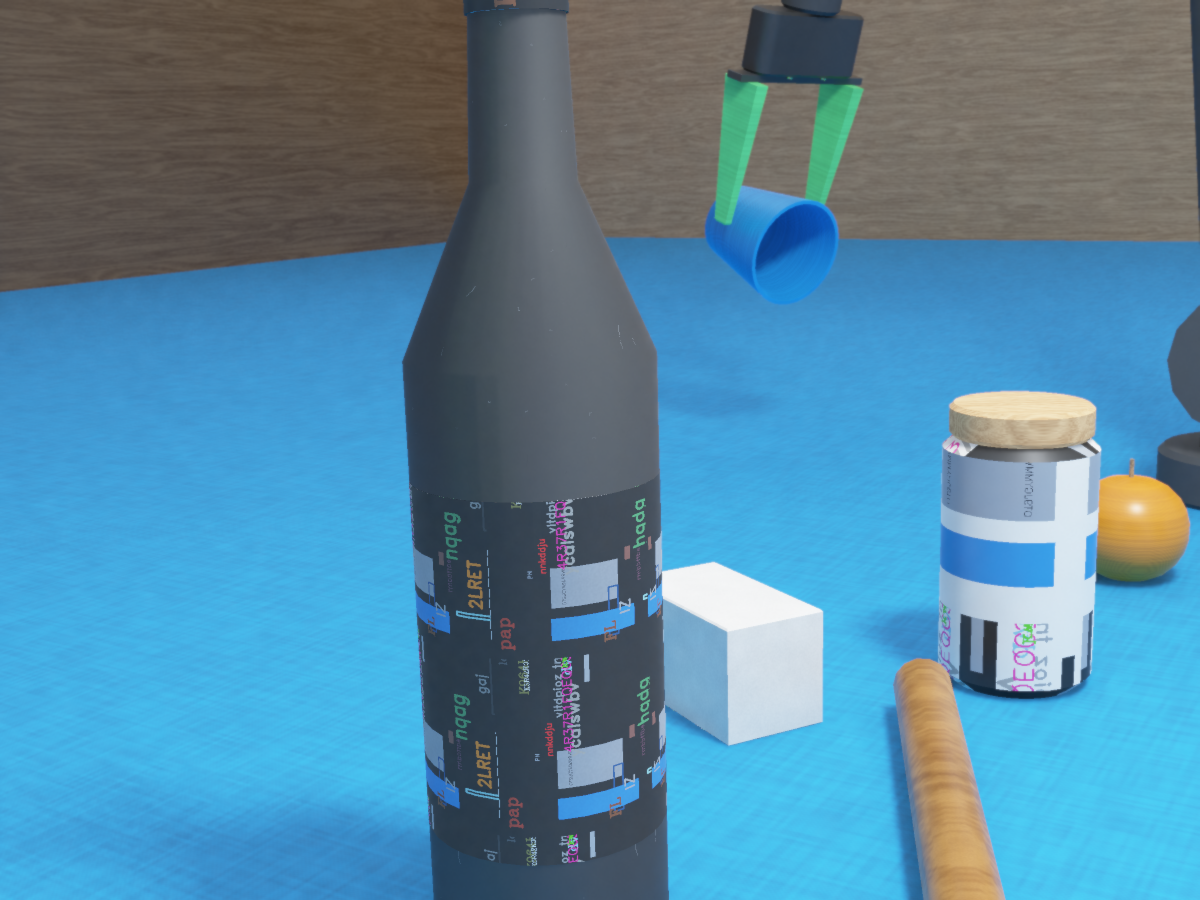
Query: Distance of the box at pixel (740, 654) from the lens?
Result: around 59 cm
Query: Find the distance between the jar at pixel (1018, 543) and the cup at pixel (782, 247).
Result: around 61 cm
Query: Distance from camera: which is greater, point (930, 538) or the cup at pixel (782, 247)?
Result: the cup at pixel (782, 247)
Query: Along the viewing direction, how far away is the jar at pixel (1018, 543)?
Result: around 62 cm
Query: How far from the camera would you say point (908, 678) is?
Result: around 60 cm
